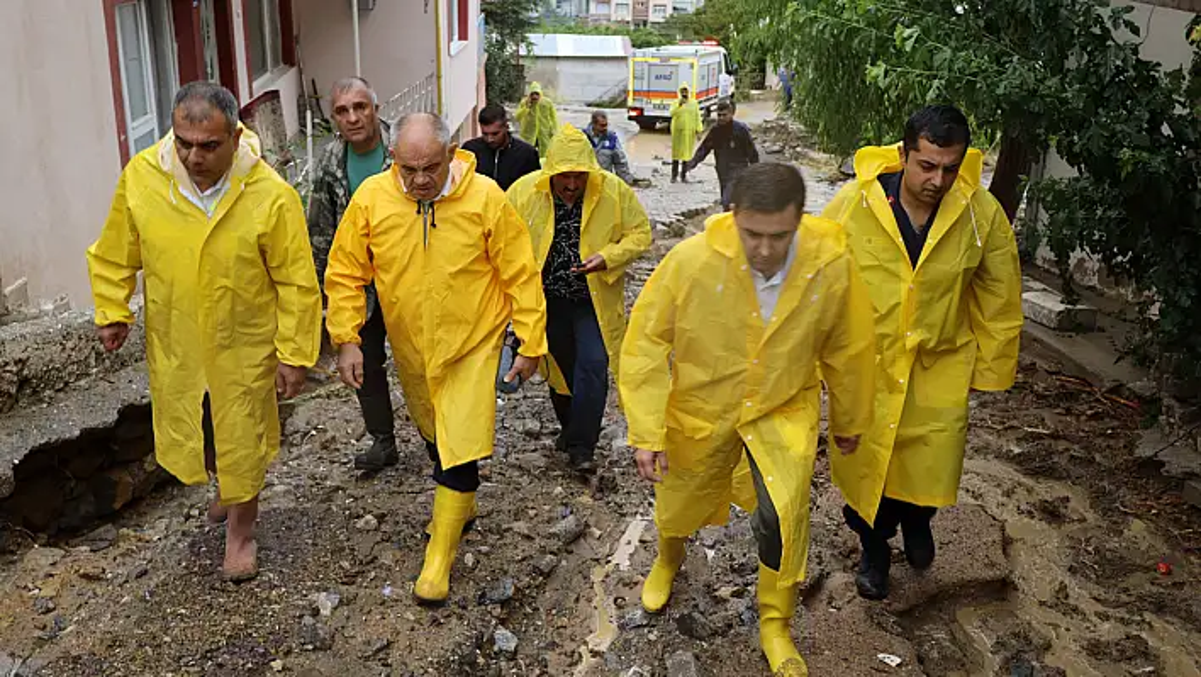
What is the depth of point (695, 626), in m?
4.027
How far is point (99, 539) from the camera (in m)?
4.549
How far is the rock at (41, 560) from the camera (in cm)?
419.1
